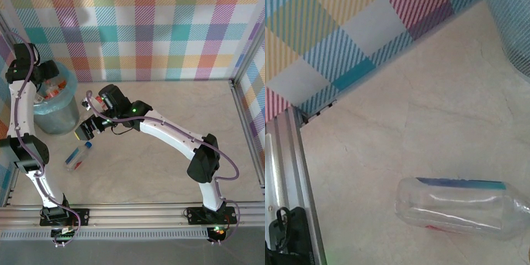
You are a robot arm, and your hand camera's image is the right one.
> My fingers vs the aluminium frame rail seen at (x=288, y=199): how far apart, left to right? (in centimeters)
left by 14.3
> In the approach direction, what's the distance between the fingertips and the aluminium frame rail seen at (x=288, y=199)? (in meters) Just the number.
0.328
